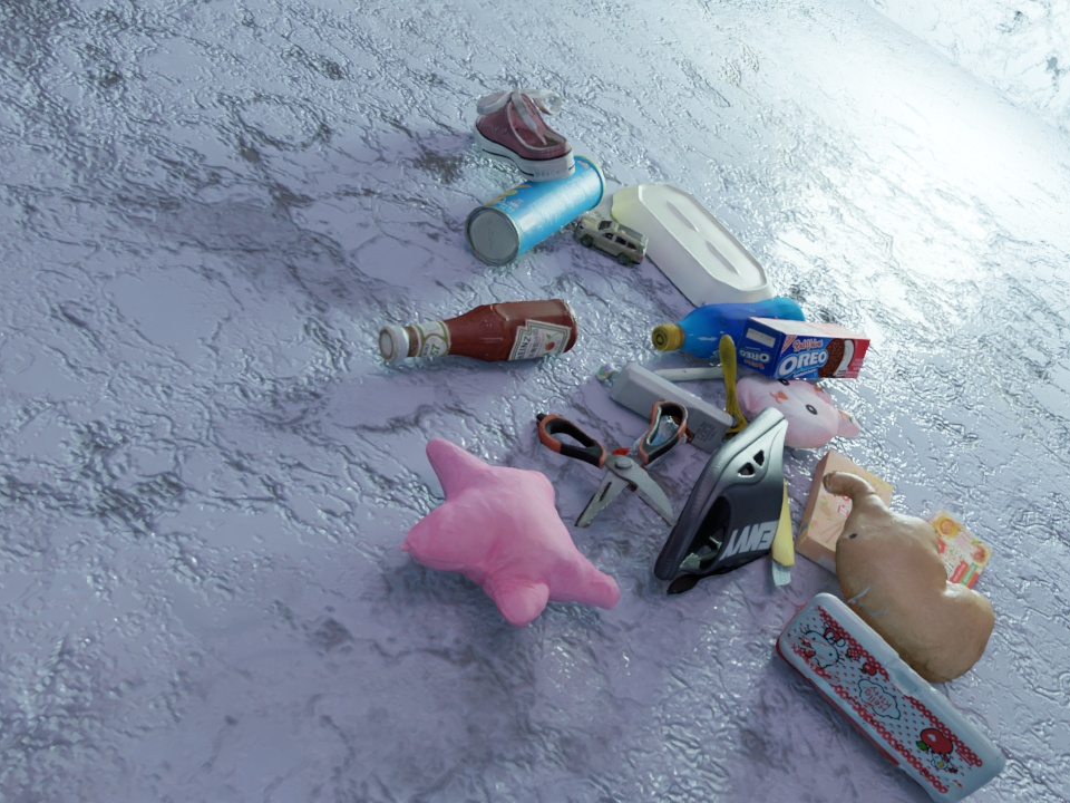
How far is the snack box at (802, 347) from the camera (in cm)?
119.8
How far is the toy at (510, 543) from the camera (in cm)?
81.7
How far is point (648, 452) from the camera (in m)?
0.98
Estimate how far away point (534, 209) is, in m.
1.16
